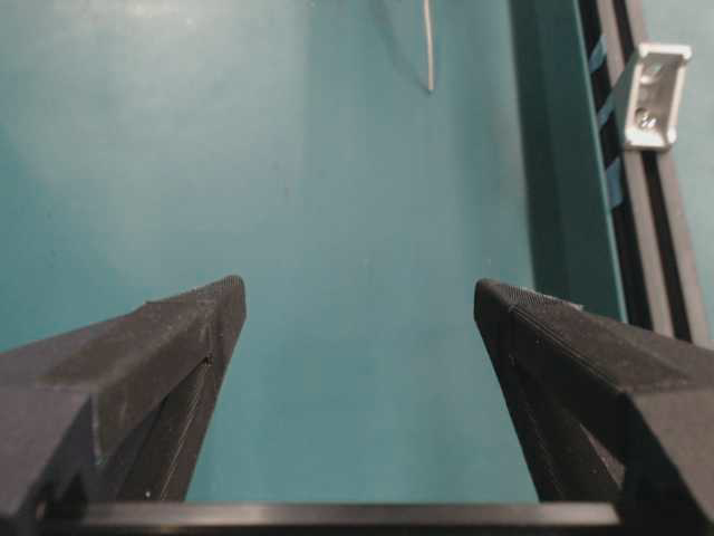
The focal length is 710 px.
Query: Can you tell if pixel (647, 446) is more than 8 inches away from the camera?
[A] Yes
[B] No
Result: B
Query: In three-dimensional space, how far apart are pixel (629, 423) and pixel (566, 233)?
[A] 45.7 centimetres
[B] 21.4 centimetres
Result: B
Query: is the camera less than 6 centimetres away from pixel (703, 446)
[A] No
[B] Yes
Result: A
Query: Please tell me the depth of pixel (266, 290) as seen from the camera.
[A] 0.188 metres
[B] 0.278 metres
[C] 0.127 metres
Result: B
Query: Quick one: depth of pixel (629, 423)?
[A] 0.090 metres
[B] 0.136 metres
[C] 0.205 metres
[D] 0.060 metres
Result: A
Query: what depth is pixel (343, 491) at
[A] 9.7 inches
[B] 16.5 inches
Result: A
